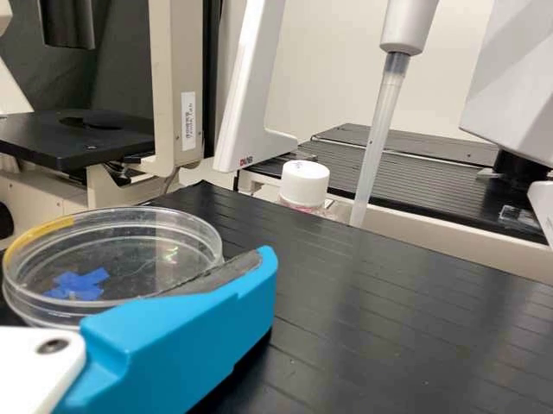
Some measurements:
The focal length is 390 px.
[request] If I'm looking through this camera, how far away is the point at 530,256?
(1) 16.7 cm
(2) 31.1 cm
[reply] 2
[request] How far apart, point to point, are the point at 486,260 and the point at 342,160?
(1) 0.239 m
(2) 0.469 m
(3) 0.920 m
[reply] 1
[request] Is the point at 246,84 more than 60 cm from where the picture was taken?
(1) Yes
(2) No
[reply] 2
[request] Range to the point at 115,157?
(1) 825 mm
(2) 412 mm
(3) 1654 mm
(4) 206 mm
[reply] 2
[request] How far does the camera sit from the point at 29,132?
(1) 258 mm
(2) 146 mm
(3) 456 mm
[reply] 3
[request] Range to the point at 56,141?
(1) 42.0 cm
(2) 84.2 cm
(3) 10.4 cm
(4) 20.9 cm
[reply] 1
